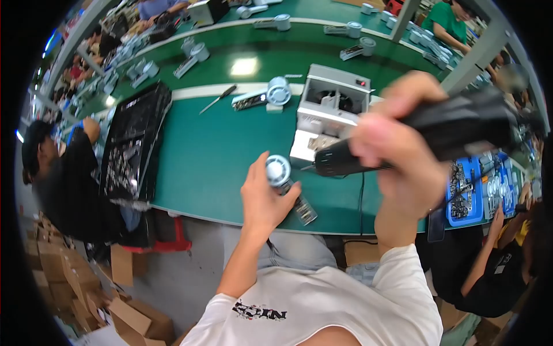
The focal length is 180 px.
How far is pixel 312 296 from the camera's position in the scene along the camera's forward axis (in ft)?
0.971

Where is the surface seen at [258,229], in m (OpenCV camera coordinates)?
(-0.049, 0.097, 0.300)

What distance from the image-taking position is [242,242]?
30.8cm

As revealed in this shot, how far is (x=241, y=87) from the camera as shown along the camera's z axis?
1.537 feet

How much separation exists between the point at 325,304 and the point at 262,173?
271 millimetres

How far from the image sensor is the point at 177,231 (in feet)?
3.114

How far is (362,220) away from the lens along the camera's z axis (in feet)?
1.197

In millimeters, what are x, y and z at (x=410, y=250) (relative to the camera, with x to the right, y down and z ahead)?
(229, 139, 244)

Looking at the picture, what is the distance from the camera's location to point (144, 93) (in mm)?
440

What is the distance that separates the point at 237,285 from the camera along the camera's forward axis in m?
0.324

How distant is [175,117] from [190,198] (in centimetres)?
26.2

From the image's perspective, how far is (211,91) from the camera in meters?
0.467

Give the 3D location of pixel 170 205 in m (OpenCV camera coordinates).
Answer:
(-0.314, 0.083, 0.400)

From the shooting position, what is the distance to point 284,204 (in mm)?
313

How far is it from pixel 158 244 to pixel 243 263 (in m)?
0.847
